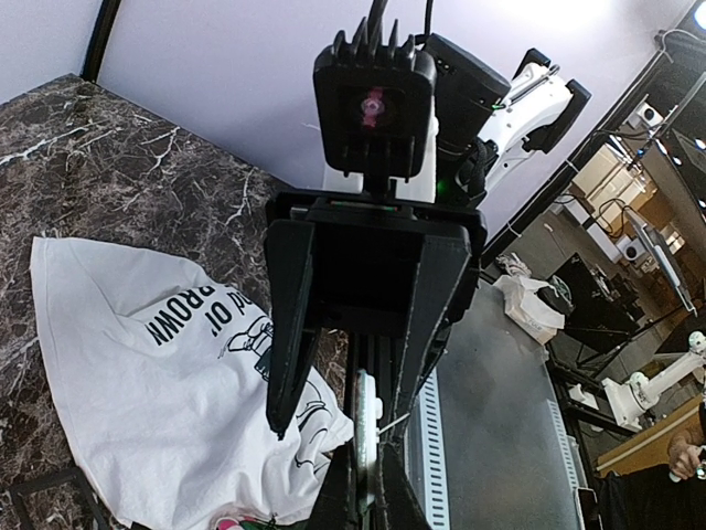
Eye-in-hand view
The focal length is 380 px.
Quick one: depth of the spot at (509, 218)? Measure in mm. Around 801 mm.
Could you work out the distance between the spot at (271, 139) and the spot at (179, 54)? Measure in mm. Looks like 269 mm.
For this image, determine the depth of the spot at (285, 126). Measure in mm. 716 mm or so.
Say which is nearer to the lens: the spot at (54, 285) or the spot at (298, 483). The spot at (298, 483), by the look of it.
In the actual world, the spot at (54, 285) is how far from the spot at (509, 218)? Measure in mm. It comes to 840 mm.
what depth is the spot at (179, 54) at
Measure in mm. Its depth is about 629 mm.
Can you tell how far the spot at (216, 214) is from the camera? Measure in mm. 552 mm from the camera.
